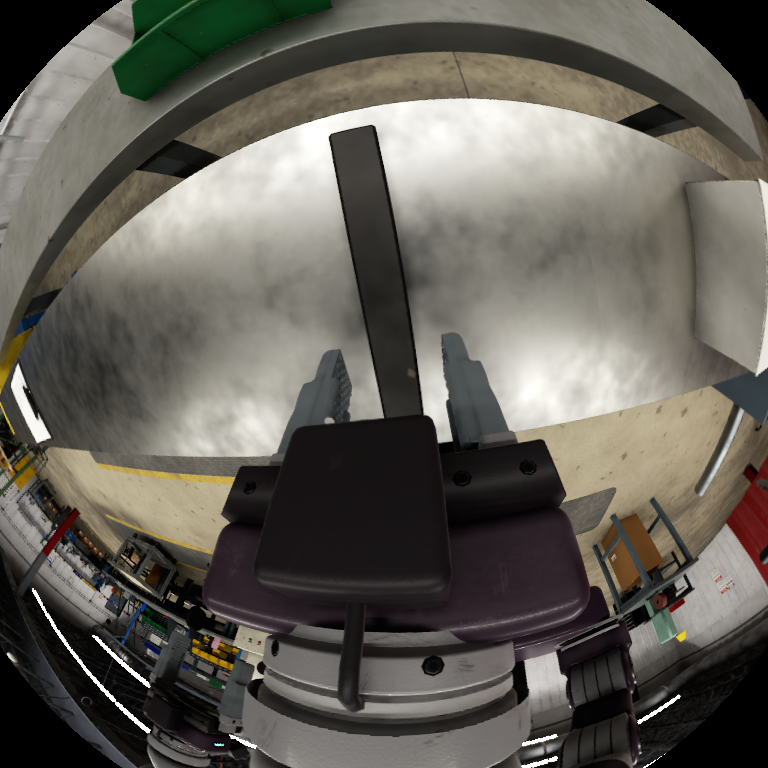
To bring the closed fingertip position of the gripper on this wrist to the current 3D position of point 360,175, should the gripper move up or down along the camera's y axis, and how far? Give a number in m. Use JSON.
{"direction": "up", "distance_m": 0.112}

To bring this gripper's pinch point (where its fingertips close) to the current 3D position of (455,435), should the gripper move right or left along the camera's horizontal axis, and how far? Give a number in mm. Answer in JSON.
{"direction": "right", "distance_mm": 26}

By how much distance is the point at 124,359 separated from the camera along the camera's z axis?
8.32 inches

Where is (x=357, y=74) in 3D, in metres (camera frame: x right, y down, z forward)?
(-0.126, -1.469, 0.735)

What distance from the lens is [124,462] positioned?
2.063 metres

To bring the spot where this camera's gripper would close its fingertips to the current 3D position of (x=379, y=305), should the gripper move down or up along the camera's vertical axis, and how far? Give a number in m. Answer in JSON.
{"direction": "up", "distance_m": 0.037}

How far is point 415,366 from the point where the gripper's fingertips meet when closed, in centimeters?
3.4

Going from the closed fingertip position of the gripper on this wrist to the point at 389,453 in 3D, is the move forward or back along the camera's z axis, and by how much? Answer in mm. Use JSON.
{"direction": "back", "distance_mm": 108}

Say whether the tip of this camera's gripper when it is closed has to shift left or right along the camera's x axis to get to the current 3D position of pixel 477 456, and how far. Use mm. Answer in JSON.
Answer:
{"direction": "right", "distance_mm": 19}

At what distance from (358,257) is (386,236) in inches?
0.84

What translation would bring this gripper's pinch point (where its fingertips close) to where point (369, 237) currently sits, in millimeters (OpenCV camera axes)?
(-14, -75, -5)

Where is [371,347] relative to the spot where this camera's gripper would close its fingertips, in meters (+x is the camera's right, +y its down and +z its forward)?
(-0.014, -0.012, 0.026)

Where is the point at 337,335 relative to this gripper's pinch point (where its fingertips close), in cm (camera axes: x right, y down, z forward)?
(-3.8, -2.1, 3.2)

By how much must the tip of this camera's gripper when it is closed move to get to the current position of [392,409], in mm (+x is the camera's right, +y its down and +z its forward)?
(1, 31, 46)

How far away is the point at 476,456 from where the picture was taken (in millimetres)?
70

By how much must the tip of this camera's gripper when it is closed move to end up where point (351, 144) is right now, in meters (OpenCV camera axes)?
(-0.025, -0.133, -0.032)

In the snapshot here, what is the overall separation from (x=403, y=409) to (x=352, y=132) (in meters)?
0.193

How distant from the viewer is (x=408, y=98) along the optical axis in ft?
2.620

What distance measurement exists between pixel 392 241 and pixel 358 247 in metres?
0.021

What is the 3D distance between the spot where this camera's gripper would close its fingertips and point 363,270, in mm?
60
